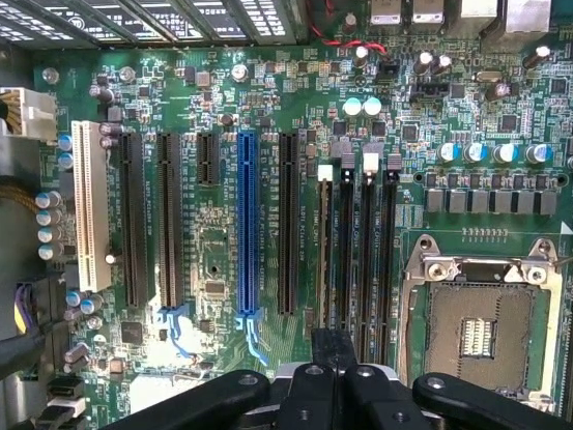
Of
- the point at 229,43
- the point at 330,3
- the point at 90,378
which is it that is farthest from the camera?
the point at 90,378

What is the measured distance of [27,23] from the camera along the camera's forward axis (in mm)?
177

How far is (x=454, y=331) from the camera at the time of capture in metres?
0.20

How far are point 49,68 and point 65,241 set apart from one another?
0.09m

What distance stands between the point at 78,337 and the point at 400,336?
0.17 meters

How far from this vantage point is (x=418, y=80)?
0.19 metres

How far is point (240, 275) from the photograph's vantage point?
7.95 inches

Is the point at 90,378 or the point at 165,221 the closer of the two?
the point at 165,221

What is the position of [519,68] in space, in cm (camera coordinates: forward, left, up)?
(18.6, -10.8, 6.7)

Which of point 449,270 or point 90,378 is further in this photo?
point 90,378

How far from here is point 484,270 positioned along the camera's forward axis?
19.6 centimetres

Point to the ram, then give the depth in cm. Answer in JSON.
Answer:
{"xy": [324, 254], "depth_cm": 20.3}

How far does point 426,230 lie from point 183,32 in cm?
14.8

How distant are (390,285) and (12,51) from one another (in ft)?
0.73

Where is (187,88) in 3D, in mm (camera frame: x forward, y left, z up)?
(205, 49, 63)

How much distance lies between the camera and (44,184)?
218 mm

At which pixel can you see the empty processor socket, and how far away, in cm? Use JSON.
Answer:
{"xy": [480, 332], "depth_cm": 19.8}

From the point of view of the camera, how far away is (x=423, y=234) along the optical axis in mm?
198

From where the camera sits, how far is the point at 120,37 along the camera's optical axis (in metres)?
0.20
